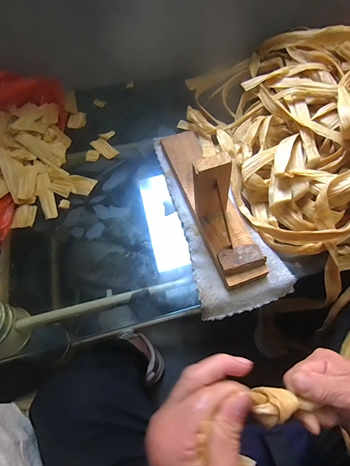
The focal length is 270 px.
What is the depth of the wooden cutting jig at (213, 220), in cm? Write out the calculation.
Endpoints: (184, 131), (253, 281)
True span ≈ 22.3 cm
Span in the image = √((253 - 184)² + (281 - 131)²) = 165 px
Distance = focal length · true span / span in the image = 270 · 22.3 / 165 = 36.5 cm
